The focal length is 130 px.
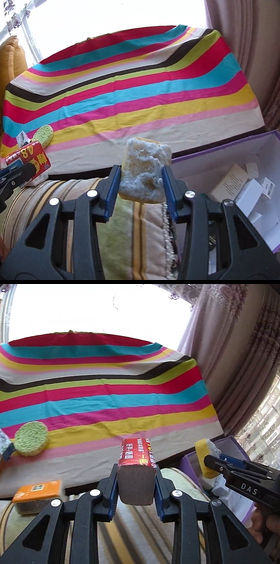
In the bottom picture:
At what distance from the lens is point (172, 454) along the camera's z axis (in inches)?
11.09

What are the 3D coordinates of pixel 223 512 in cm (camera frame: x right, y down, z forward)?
(4.8, 4.8, 5.1)

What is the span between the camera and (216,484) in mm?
306

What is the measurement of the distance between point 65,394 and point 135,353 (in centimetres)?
45.4

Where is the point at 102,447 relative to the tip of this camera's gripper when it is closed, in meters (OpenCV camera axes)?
(-0.066, 0.000, 0.115)

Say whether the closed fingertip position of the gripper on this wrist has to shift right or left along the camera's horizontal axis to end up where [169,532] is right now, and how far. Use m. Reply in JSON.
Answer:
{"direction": "right", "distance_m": 0.040}

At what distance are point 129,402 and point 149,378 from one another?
230mm

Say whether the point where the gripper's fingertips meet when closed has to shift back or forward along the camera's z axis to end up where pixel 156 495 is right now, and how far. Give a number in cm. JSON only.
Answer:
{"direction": "back", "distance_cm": 4.6}

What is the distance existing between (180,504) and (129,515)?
0.095 m

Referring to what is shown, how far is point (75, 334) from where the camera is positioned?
1.483 ft

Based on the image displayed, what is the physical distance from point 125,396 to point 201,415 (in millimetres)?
291

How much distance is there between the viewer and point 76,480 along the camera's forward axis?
181 millimetres

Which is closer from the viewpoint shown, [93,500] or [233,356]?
[93,500]

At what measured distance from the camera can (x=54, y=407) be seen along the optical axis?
0.906 feet

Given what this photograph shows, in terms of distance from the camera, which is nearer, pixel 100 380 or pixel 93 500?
pixel 93 500

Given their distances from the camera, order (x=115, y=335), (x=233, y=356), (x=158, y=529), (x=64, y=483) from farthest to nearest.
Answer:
(x=233, y=356)
(x=115, y=335)
(x=64, y=483)
(x=158, y=529)

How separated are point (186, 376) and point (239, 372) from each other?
2.201 feet

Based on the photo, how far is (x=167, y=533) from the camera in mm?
106

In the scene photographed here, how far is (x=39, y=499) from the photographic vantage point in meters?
0.105

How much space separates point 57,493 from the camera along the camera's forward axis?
0.121 m

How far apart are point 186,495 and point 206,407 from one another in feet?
1.616

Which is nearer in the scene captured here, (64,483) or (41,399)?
(64,483)

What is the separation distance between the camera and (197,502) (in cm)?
6.7

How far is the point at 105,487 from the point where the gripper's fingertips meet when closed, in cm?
5.1

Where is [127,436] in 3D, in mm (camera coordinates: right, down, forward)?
(-25, 26, 281)

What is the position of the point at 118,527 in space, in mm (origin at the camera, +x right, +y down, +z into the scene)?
(-22, 112, 112)

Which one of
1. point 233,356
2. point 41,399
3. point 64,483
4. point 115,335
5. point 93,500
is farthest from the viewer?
point 233,356
